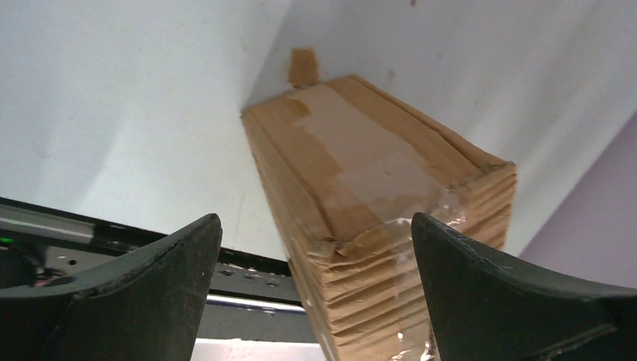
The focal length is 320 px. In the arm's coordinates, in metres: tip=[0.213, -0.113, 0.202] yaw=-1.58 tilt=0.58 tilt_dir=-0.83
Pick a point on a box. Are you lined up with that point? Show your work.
Box: pixel (363, 165)
Spot straight below the gripper: (227, 109)
Offset right in the picture ≈ 0.055 m
Offset up in the picture ≈ -0.003 m
Picture right, in the arm's axes = (cos(yaw), sin(yaw)) = (cos(-1.58), sin(-1.58)) = (-0.009, -1.000)
Picture up, in the arm's axes = (-sin(yaw), cos(yaw)) = (1.000, -0.009)
Move = offset right × picture right + offset up × picture up = 0.055 × (-0.009, -1.000) + (-0.003) × (1.000, -0.009) = (-0.003, -0.055) m
Goal = tip + move = (0.213, -0.113) + (-0.003, -0.055) = (0.210, -0.168) m
Length of the move = √((-0.003)² + (-0.055)²) = 0.055 m
Lined up (within 0.02 m)? 0.055 ≥ 0.02, so no
